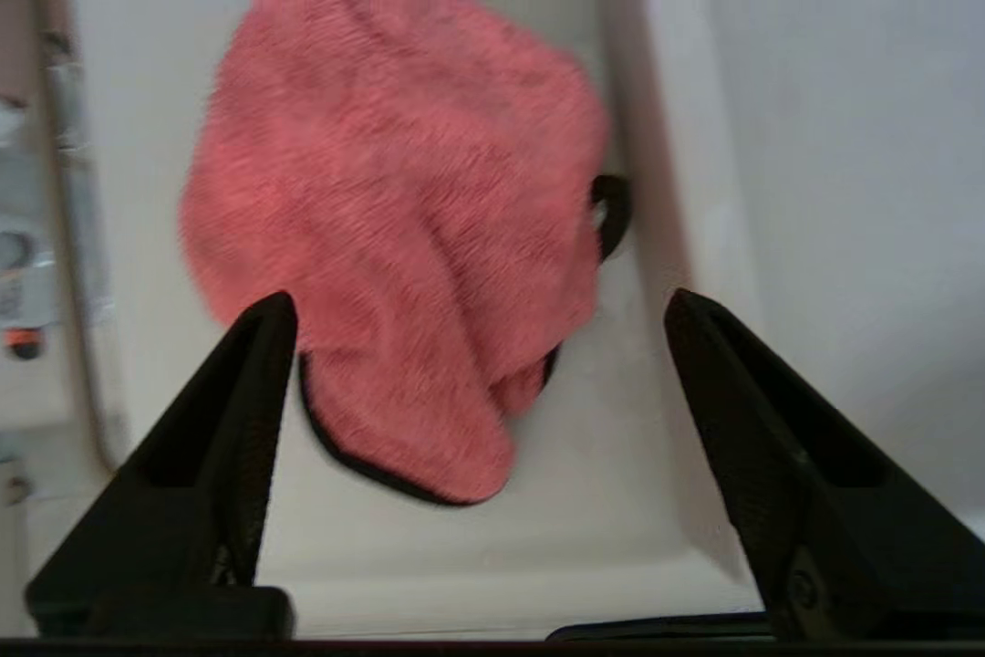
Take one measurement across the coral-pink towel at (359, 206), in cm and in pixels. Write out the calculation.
Physical span: about 12.8 cm
Endpoints: (203, 126), (586, 322)
Span in pixels = sqrt((586 - 203)^2 + (322 - 126)^2) = 430 px
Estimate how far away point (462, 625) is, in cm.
21.9
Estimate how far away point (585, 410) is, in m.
0.213
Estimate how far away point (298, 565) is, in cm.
23.7
